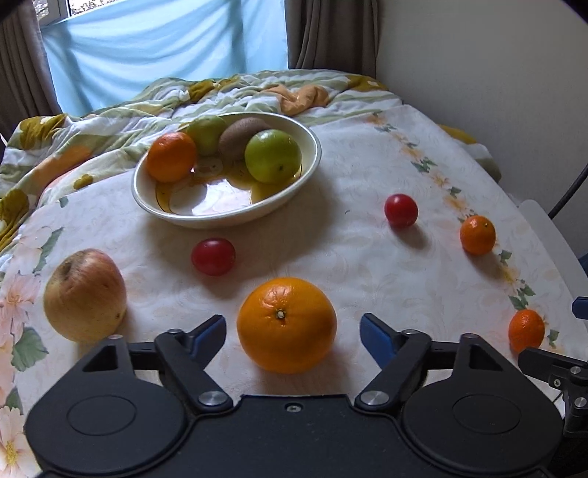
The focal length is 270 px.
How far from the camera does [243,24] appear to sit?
0.991 m

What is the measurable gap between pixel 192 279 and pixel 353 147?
0.240 m

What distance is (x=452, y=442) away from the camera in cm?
4.1

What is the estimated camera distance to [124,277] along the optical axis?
0.205m

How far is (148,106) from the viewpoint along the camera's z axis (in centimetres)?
77.9

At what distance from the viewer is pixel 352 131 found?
13.38 inches

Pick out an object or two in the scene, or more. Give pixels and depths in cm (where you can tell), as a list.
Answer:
- large orange (287,325): 13.1 cm
- rumpled quilt (110,121): 66.1 cm
- floral cloth (368,265): 21.0 cm
- bowl (162,210)
- kiwi (239,136): 25.7 cm
- russet apple (85,296): 13.7 cm

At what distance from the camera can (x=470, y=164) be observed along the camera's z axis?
0.937 feet

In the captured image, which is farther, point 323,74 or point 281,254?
point 323,74

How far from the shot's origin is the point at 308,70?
1041 mm

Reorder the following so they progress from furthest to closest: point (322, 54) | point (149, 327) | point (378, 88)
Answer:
point (322, 54) → point (378, 88) → point (149, 327)

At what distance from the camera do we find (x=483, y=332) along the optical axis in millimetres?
170

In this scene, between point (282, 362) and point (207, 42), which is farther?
point (207, 42)

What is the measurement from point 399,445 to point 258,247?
0.190 metres

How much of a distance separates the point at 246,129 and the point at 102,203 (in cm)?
19.3

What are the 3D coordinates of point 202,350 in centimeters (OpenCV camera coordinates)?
(-3.8, 3.9, 10.6)

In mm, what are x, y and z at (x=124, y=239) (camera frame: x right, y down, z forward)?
(-165, -17, 230)

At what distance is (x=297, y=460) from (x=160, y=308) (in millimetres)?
178
